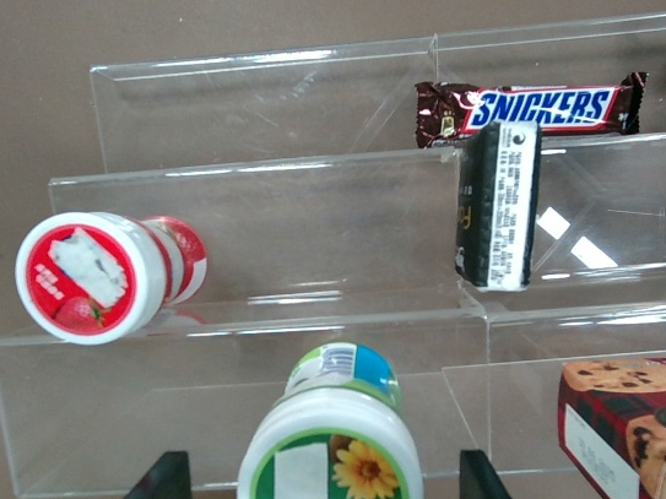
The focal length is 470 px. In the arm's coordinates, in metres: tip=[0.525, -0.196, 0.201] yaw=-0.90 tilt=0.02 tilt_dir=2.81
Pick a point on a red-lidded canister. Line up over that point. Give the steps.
Red-lidded canister: pixel (104, 276)
Spot straight below the gripper: (326, 457)
Error right in the image ≈ -0.091 m
Error up in the image ≈ 0.058 m
Image right, in the arm's axes = (cos(yaw), sin(yaw)) = (cos(-0.90), sin(-0.90)) = (0.622, -0.783)
Image up, in the arm's axes = (-sin(yaw), cos(yaw)) = (0.783, 0.622)
Move = error right × image right + error up × image up = -0.091 × (0.622, -0.783) + 0.058 × (0.783, 0.622) = (-0.011, 0.107) m
New position = tip + move = (0.525, -0.196) + (-0.011, 0.107) = (0.514, -0.089) m
Length of the move = √((-0.011)² + 0.107²) = 0.108 m
Lined up before the move (within 0.02 m)? 0.108 ≥ 0.02, so no
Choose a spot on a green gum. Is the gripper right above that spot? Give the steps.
Green gum: pixel (331, 475)
Spot straight below the gripper: (326, 457)
Error right in the image ≈ 0.003 m
Error up in the image ≈ 0.005 m (measured in the arm's xy plane; from this camera angle, the point appears below the landing spot)
Image right, in the arm's axes = (cos(yaw), sin(yaw)) = (cos(-0.90), sin(-0.90)) = (0.622, -0.783)
Image up, in the arm's axes = (-sin(yaw), cos(yaw)) = (0.783, 0.622)
Move = error right × image right + error up × image up = 0.003 × (0.622, -0.783) + 0.005 × (0.783, 0.622) = (0.006, 0.001) m
New position = tip + move = (0.525, -0.196) + (0.006, 0.001) = (0.531, -0.195) m
Length of the move = √(0.006² + 0.001²) = 0.006 m
Lined up (within 0.02 m)? 0.006 < 0.02, so yes
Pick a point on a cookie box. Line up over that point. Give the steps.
Cookie box: pixel (660, 454)
Spot straight below the gripper: (326, 457)
Error right in the image ≈ 0.101 m
Error up in the image ≈ 0.005 m
Image right, in the arm's axes = (cos(yaw), sin(yaw)) = (cos(-0.90), sin(-0.90)) = (0.622, -0.783)
Image up, in the arm's axes = (-sin(yaw), cos(yaw)) = (0.783, 0.622)
Move = error right × image right + error up × image up = 0.101 × (0.622, -0.783) + 0.005 × (0.783, 0.622) = (0.067, -0.076) m
New position = tip + move = (0.525, -0.196) + (0.067, -0.076) = (0.592, -0.272) m
Length of the move = √(0.067² + (-0.076)²) = 0.101 m
Lined up before the move (within 0.02 m)? 0.101 ≥ 0.02, so no
